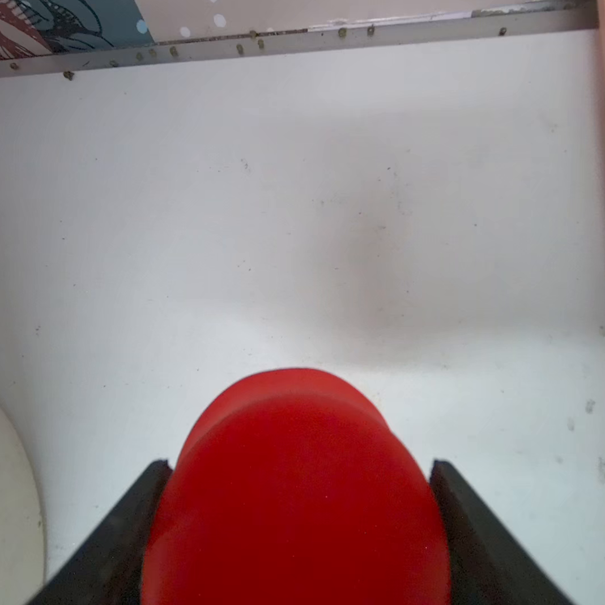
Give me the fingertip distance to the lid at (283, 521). about 20 mm
